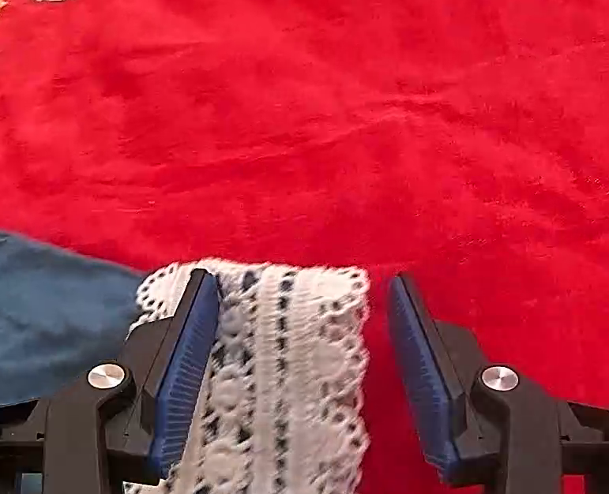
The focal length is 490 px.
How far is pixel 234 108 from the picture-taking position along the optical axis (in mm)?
188

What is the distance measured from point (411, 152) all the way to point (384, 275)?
0.04m

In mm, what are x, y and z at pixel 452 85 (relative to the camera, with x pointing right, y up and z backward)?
(52, 55, -157)

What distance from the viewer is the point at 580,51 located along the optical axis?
142 millimetres

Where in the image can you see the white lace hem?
[276,435]

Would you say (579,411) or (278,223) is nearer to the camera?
(579,411)

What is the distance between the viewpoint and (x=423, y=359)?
0.09 meters

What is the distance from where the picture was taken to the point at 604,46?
14.0cm

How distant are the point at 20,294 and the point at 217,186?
93 millimetres

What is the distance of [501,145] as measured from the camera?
0.463ft

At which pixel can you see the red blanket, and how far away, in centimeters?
(386, 80), 16.8 centimeters

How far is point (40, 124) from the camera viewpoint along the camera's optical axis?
23.1cm

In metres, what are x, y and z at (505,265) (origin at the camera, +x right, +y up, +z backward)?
(0.055, -0.007, -0.126)

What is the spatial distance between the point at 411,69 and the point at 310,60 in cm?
4.4

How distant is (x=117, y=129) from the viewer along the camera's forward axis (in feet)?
0.68

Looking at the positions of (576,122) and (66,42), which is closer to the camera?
(576,122)

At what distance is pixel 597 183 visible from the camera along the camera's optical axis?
0.12m

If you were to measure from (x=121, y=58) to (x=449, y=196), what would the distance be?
188 millimetres

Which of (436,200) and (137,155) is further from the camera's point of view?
(137,155)
